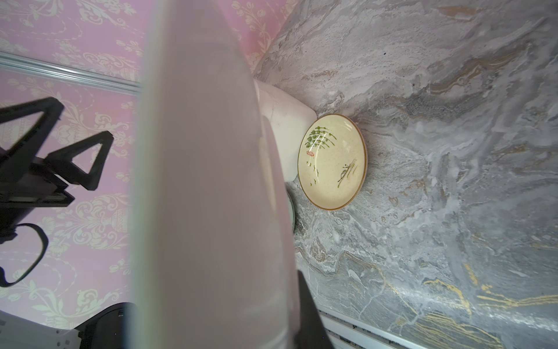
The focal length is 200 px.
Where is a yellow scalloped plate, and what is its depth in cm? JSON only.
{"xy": [332, 154], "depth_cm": 40.9}
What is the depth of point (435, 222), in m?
0.27
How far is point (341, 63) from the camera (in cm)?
40.7
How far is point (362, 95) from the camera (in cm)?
35.9
